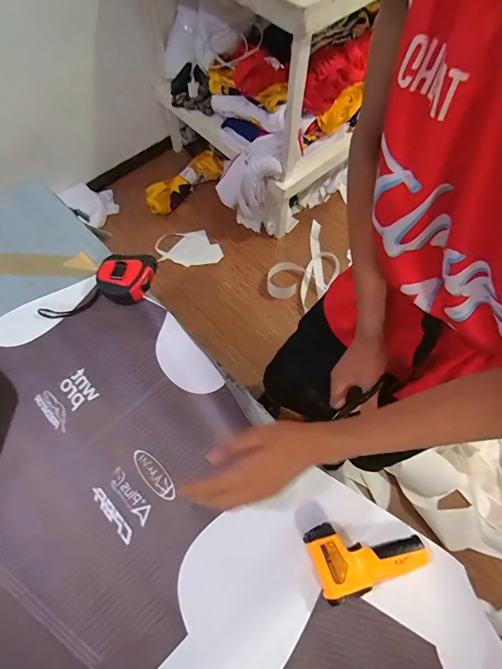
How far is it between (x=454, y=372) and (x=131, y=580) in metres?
0.514

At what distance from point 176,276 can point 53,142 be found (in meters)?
0.683

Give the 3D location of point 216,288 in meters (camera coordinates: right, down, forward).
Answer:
(-0.137, -0.182, 1.438)

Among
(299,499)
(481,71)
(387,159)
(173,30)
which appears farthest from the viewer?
(173,30)

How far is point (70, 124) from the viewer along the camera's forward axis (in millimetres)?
1413

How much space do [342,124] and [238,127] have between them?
384mm

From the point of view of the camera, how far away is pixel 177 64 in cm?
141.9

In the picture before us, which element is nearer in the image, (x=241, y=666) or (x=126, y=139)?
(x=241, y=666)

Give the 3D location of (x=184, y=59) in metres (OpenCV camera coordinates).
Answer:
(-0.258, -1.068, 1.397)

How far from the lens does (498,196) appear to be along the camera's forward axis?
0.230 metres

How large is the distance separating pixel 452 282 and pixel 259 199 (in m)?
1.142

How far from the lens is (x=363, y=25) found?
1.182 meters

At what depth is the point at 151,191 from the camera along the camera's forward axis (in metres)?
1.571

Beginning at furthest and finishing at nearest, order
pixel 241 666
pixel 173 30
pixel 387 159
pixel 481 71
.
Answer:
pixel 173 30, pixel 241 666, pixel 387 159, pixel 481 71

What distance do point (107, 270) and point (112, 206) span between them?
3.834 feet

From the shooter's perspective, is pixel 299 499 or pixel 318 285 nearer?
pixel 299 499

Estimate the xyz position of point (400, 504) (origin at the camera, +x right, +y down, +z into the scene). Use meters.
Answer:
(0.456, 0.518, 1.095)

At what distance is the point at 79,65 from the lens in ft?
4.235

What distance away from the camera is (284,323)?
1394 mm

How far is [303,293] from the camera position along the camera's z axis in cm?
144.6

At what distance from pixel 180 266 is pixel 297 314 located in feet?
1.738

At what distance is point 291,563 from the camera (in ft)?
1.605

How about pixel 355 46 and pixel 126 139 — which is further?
pixel 126 139
